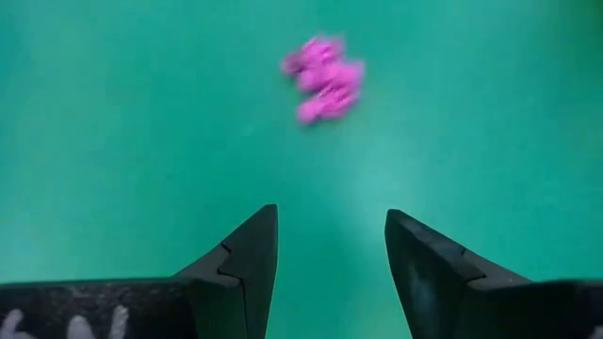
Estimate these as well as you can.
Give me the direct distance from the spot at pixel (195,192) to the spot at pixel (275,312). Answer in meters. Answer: 0.083 meters
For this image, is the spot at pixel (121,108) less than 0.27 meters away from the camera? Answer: yes
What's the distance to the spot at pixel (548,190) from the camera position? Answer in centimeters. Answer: 17.6 centimeters
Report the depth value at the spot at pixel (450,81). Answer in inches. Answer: 7.4 inches
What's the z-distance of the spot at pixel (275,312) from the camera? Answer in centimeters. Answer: 16.9 centimeters
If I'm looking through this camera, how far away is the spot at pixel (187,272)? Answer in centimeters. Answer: 6.3 centimeters
